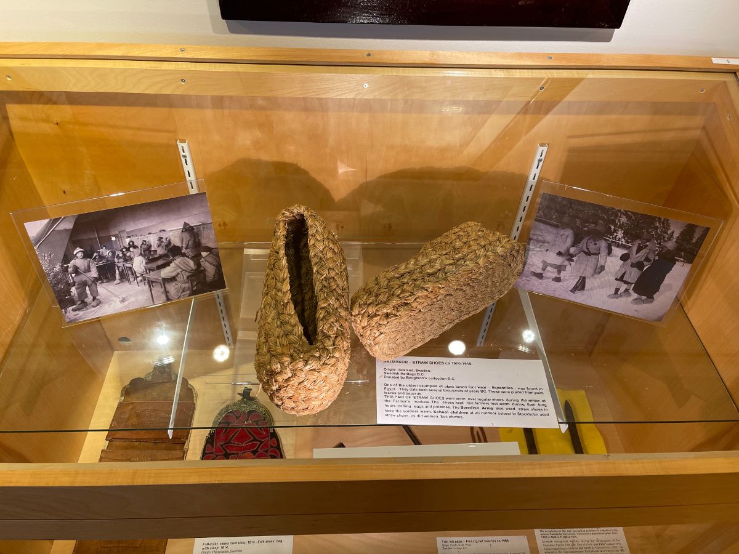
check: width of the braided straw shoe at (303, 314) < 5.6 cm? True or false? false
